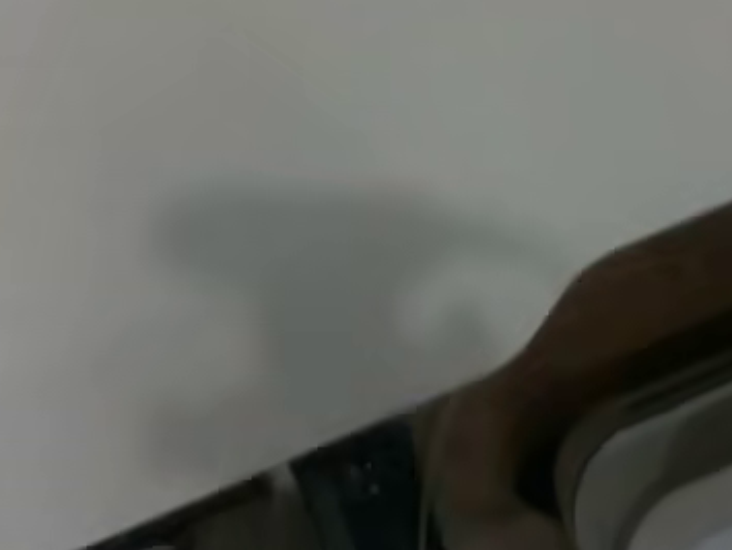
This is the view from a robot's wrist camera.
> How far off is the point at (135, 252) from whoever took this picture, in inches? No need to be exact.
about 19 inches
> What distance is the point at (139, 499) from the camera at, in inches? No need to be exact.
about 19 inches
> How far does the point at (355, 141) lie from the point of view of this shot, in inches? No need to be exact.
about 18 inches
